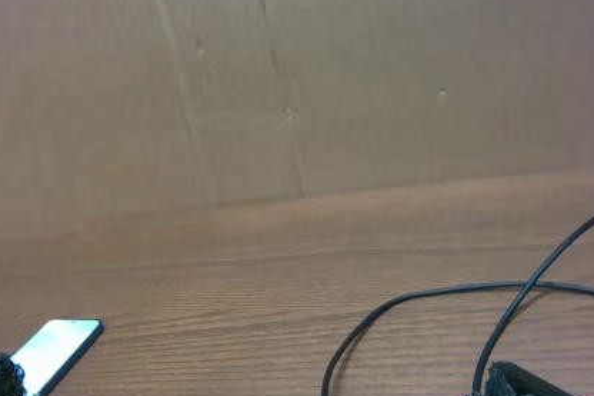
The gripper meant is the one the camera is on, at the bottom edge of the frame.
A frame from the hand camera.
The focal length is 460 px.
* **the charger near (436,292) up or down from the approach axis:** down
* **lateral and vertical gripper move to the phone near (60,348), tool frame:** 19.6 centimetres to the left, 23.2 centimetres down
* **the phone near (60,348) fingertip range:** 41.2 centimetres
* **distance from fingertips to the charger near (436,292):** 34.1 centimetres
